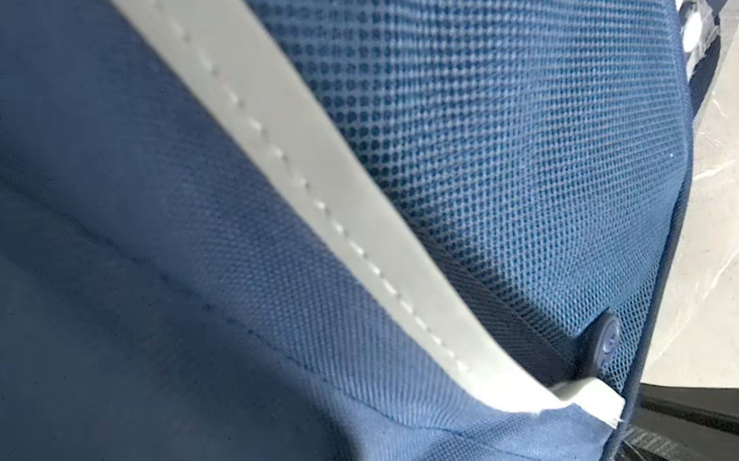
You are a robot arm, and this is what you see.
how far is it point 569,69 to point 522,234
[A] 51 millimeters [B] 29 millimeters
[B] 29 millimeters

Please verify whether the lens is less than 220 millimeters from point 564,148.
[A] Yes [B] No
[A] Yes

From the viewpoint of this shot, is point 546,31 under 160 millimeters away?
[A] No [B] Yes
[B] Yes

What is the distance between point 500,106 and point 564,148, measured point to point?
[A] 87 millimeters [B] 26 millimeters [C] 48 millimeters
[B] 26 millimeters

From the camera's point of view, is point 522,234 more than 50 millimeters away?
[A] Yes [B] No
[A] Yes

